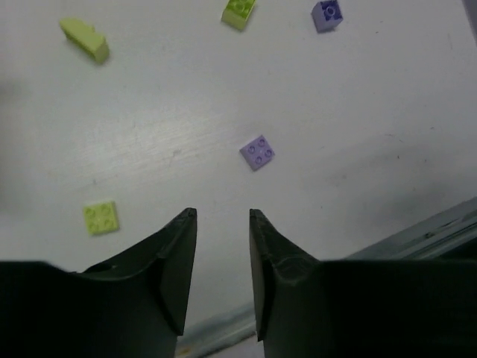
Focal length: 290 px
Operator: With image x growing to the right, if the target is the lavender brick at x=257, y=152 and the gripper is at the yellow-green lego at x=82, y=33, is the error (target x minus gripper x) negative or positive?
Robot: positive
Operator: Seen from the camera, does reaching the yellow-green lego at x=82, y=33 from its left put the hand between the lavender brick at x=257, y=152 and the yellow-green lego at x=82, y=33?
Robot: no
